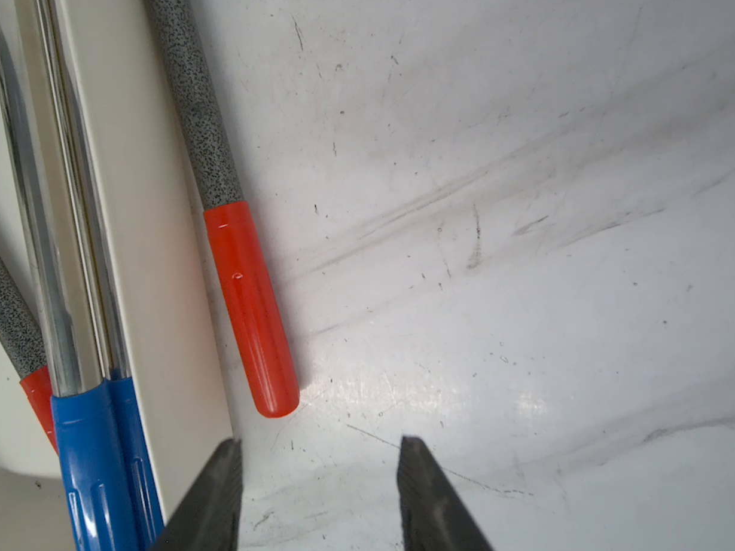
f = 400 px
Q: By how much should the gripper move forward to bring its tips level with the blue grip at [87, 445] in millimetres? Answer in JSON.
A: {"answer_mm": 67}
Q: What lateral offset do the fingertips have to make up to be aligned with the blue grip at [87, 445] in millimetres? Answer in JSON. Use signs: + is left.
A: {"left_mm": 115}
